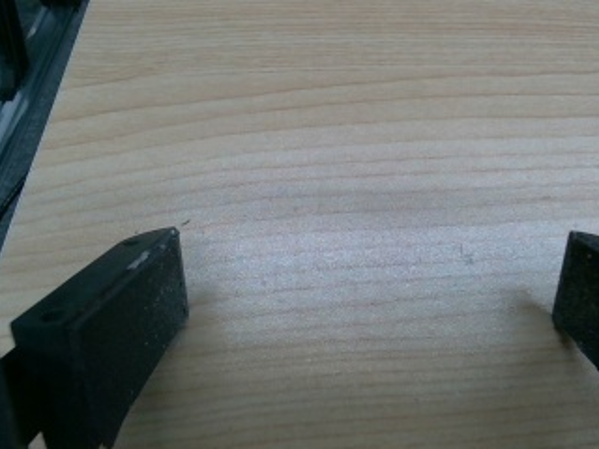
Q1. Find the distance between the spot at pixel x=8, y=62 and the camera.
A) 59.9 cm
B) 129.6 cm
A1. B

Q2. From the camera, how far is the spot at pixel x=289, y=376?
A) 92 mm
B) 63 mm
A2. A

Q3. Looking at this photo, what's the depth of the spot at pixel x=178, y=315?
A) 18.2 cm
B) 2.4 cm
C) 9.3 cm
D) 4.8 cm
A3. C

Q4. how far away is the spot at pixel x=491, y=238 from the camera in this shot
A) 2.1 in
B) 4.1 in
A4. B

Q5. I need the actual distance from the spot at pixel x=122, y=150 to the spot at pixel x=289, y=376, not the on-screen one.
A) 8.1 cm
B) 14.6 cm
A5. A

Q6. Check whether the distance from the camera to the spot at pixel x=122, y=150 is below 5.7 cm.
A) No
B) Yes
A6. A

